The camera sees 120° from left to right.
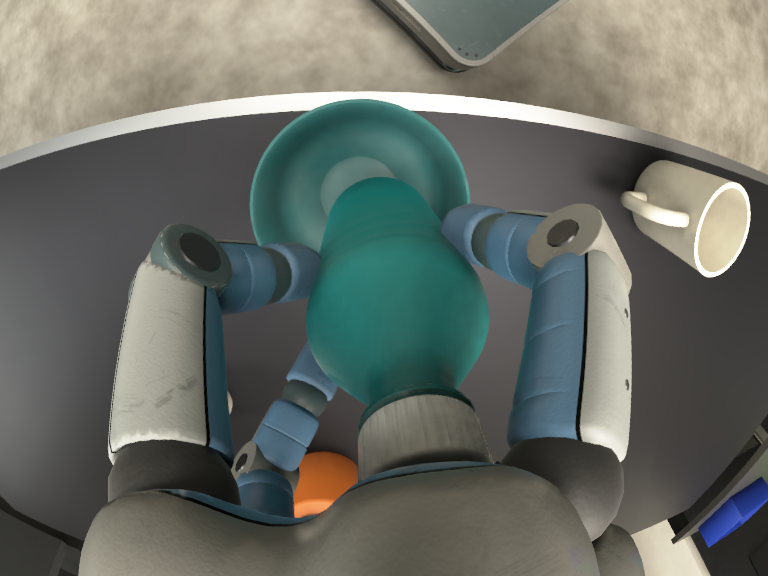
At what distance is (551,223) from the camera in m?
0.083

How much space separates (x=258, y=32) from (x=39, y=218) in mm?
903

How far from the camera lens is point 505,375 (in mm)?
344

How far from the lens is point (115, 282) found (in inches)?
10.63

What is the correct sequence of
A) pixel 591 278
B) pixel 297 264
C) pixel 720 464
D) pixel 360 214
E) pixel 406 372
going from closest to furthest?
pixel 591 278 < pixel 406 372 < pixel 297 264 < pixel 360 214 < pixel 720 464

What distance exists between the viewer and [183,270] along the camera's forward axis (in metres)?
0.071

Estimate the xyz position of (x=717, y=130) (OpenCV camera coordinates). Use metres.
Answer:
(1.412, -0.667, 0.994)

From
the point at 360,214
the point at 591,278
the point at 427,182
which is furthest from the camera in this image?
the point at 427,182

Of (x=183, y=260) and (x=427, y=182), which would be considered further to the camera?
(x=427, y=182)

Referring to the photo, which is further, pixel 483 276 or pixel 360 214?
pixel 483 276

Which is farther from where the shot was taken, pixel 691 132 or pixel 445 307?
pixel 691 132

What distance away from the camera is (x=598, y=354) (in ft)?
0.174

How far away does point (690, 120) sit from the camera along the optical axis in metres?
0.983

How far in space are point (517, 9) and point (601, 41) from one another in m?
0.492

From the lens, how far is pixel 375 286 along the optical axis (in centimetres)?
10.4

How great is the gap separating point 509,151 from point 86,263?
0.371m

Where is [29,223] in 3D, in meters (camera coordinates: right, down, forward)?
(-0.342, -0.062, 0.233)

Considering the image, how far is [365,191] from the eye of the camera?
0.180 meters

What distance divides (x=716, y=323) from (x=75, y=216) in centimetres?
72.6

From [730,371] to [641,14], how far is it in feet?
3.980

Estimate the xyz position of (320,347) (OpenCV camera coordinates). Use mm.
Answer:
(-20, 19, 115)

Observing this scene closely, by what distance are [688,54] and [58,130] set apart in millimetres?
2369

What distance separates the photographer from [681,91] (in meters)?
0.931
